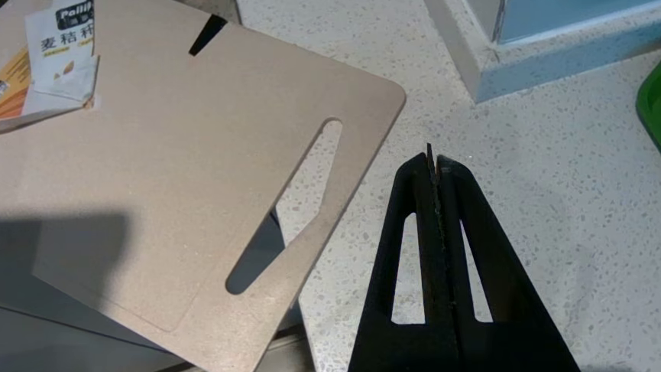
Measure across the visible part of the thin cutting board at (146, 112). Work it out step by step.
True span ≈ 24.9 cm
Opposite edges: (51, 284), (202, 12)
Apparent span = sqrt((202 - 51)^2 + (284 - 12)^2) = 311 px
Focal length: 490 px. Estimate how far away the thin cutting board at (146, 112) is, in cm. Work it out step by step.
Distance from the camera = focal length * true span / apparent span = 490 * 24.9 / 311 = 39.2 cm
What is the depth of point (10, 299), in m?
0.503
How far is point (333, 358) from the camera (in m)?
0.305
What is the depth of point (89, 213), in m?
0.353
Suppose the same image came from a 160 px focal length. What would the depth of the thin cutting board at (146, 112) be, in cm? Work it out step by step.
Distance from the camera = focal length * true span / apparent span = 160 * 24.9 / 311 = 12.8 cm
